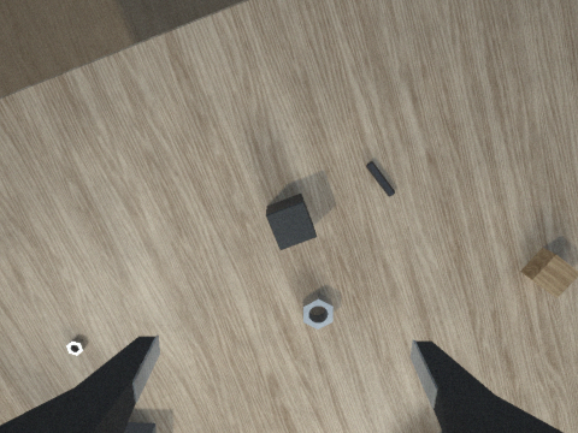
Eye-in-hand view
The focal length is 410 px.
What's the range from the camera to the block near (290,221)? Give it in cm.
39.1 cm
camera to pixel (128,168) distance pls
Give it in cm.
41.2 cm
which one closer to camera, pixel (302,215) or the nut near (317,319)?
pixel (302,215)
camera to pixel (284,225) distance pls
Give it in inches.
15.4 in
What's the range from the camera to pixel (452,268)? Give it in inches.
17.7 in
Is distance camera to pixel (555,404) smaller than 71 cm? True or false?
true
